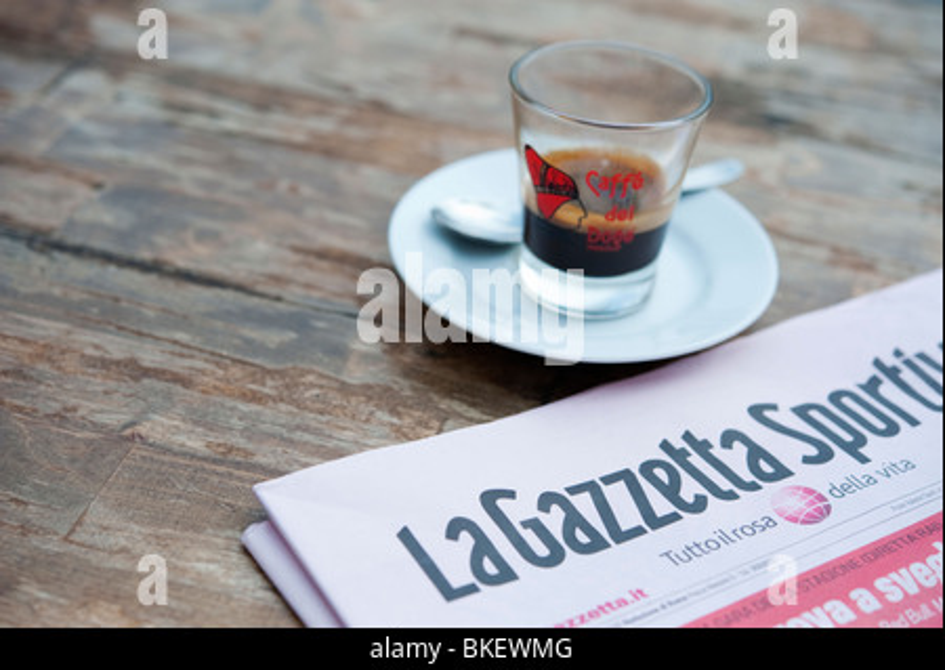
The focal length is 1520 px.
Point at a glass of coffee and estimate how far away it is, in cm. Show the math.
Pixel: (601, 169)
Endpoints: (582, 316), (616, 43)
Size in pixels = √((616 − 582)² + (316 − 43)²) = 275 px
Physical size ≈ 8.2 cm
Depth = focal length × physical size / size in pixels = 1520 × 8.2 / 275 = 45.3 cm
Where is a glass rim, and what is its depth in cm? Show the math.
Pixel: (614, 47)
Endpoints: (509, 74), (712, 95)
Size in pixels = √((712 − 509)² + (95 − 74)²) = 204 px
Physical size ≈ 6.1 cm
Depth = focal length × physical size / size in pixels = 1520 × 6.1 / 204 = 45.5 cm
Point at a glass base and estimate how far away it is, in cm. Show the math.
Pixel: (584, 288)
Endpoints: (521, 280), (647, 297)
Size in pixels = √((647 − 521)² + (297 − 280)²) = 127 px
Physical size ≈ 3.8 cm
Depth = focal length × physical size / size in pixels = 1520 × 3.8 / 127 = 45.5 cm
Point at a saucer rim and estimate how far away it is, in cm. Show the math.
Pixel: (597, 324)
Endpoints: (387, 232), (765, 307)
Size in pixels = √((765 − 387)² + (307 − 232)²) = 385 px
Physical size ≈ 11.5 cm
Depth = focal length × physical size / size in pixels = 1520 × 11.5 / 385 = 45.4 cm
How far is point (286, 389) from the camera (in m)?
0.44
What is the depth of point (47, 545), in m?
0.39
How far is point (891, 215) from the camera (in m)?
0.54
